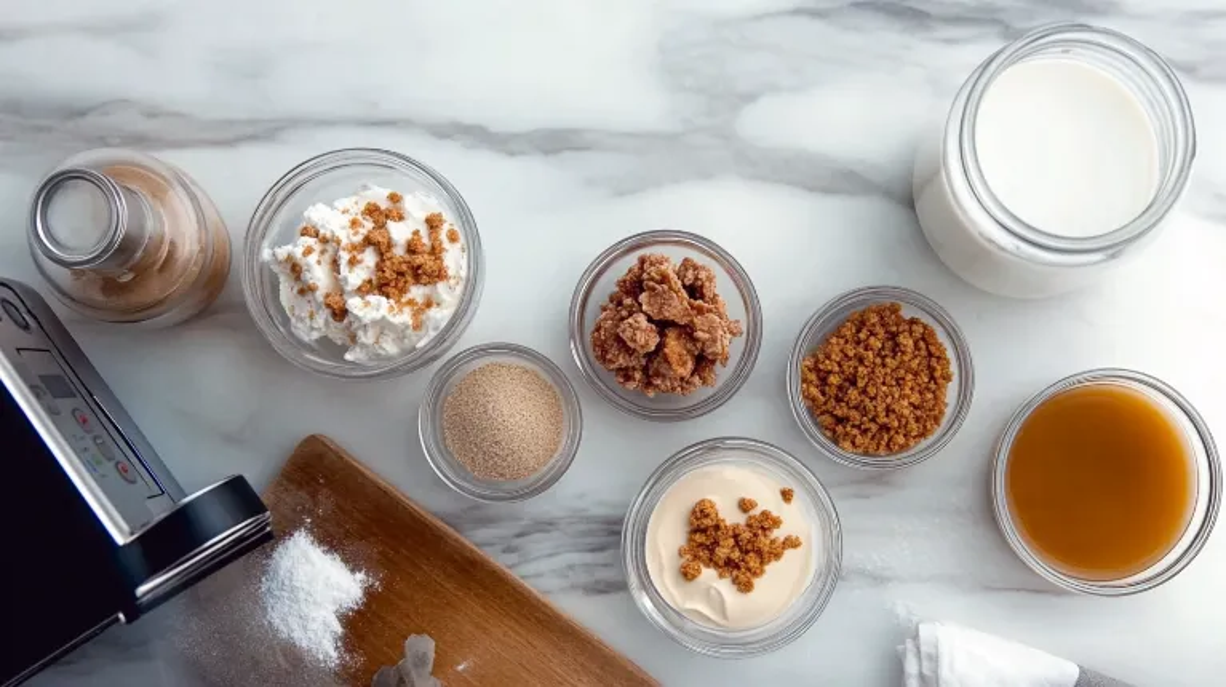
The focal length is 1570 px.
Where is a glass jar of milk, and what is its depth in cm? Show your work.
Position in the image: (1054, 162)
Endpoints: (945, 261), (1162, 63)
Apparent size = sqrt((1162 - 945)^2 + (261 - 63)^2) = 294 px
Real size ≈ 11.5 cm
Depth = focal length * real size / apparent size = 1570 * 11.5 / 294 = 61.4 cm
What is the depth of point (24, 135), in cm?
67.6
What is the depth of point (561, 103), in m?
0.675
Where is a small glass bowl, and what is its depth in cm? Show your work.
Position in the image: (326, 190)
Endpoints: (285, 357), (406, 158)
Apparent size = sqrt((406 - 285)^2 + (357 - 158)^2) = 233 px
Real size ≈ 9.8 cm
Depth = focal length * real size / apparent size = 1570 * 9.8 / 233 = 66.0 cm
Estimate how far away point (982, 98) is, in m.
0.600
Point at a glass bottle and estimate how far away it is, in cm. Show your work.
Position in the image: (128, 238)
Endpoints: (34, 195), (224, 283)
Apparent size = sqrt((224 - 34)^2 + (283 - 195)^2) = 209 px
Real size ≈ 8.3 cm
Depth = focal length * real size / apparent size = 1570 * 8.3 / 209 = 62.3 cm
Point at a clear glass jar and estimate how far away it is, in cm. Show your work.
Position in the image: (996, 226)
Endpoints: (948, 264), (1166, 63)
Apparent size = sqrt((1166 - 948)^2 + (264 - 63)^2) = 297 px
Real size ≈ 11.5 cm
Depth = focal length * real size / apparent size = 1570 * 11.5 / 297 = 60.8 cm
